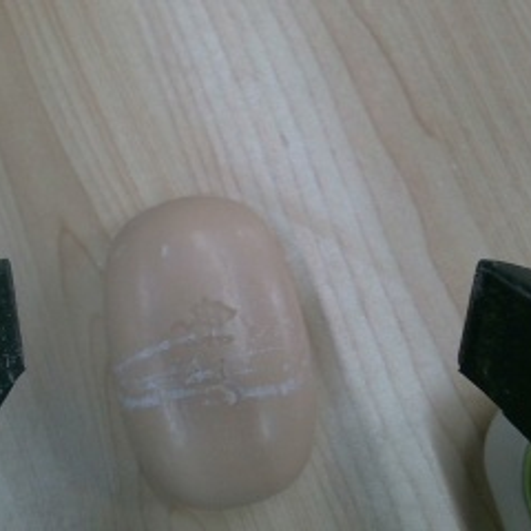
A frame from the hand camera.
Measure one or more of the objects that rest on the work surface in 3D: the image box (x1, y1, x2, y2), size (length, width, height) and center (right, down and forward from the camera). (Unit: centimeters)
- beige soap bar: [104, 197, 316, 509]; [8.8, 5.5, 2.4]; [-1.7, 2.5, 14.4] cm

